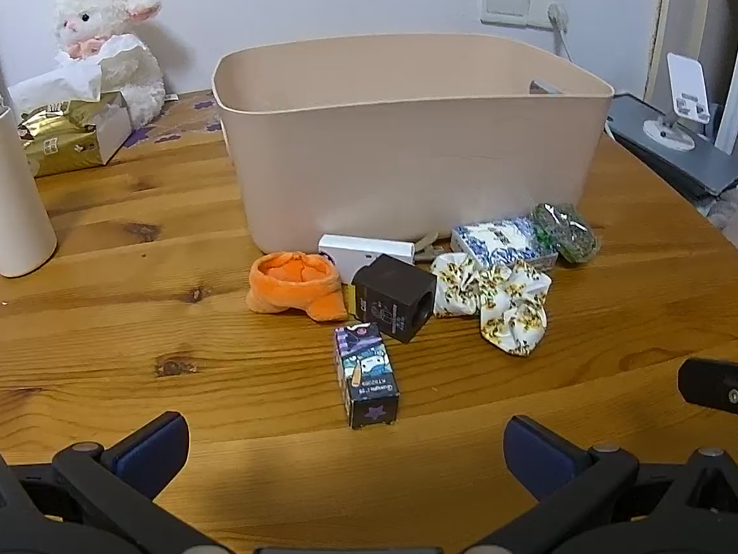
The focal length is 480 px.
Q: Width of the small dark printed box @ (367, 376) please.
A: Maybe 27 mm.
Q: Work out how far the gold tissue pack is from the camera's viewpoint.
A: About 461 mm from the camera.
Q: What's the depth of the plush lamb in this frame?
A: About 495 mm from the camera.
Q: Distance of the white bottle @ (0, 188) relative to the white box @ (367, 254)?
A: About 285 mm.
